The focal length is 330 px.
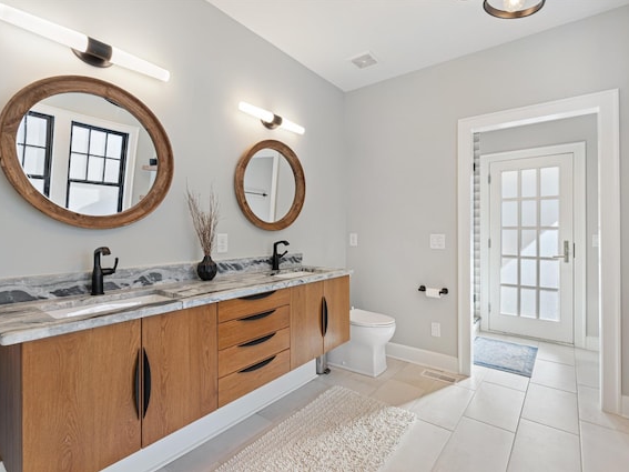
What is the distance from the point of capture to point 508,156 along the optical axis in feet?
12.0

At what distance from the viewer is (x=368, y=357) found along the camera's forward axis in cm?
272

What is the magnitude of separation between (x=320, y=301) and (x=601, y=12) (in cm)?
272

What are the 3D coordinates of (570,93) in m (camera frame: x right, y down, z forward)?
(1.81, -1.00, 2.25)

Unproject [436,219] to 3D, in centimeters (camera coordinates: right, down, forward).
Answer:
(108, -15, 284)

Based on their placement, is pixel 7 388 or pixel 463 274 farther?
pixel 463 274

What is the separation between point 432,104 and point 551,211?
1828 millimetres

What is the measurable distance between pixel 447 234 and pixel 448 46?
151 centimetres

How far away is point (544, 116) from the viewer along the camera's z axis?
2346mm

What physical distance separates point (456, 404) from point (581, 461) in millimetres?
707

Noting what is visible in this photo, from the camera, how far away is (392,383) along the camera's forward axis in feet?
8.41

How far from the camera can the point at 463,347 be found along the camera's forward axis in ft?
8.84

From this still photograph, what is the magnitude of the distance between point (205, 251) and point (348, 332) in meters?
1.28

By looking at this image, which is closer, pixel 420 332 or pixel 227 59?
pixel 227 59

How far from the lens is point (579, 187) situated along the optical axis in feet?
10.7

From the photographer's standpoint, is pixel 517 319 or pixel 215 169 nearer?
pixel 215 169

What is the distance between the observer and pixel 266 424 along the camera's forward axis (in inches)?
81.2

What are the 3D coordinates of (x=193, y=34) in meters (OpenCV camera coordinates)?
(-0.75, -1.25, 2.07)

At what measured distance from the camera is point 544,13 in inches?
85.4

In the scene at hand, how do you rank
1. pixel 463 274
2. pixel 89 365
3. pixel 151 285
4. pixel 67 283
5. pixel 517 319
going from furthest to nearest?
pixel 517 319 > pixel 463 274 > pixel 151 285 > pixel 67 283 > pixel 89 365

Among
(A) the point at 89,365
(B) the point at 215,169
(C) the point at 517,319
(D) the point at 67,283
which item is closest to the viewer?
(A) the point at 89,365

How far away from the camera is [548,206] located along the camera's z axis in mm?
3424

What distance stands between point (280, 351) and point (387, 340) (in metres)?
1.15
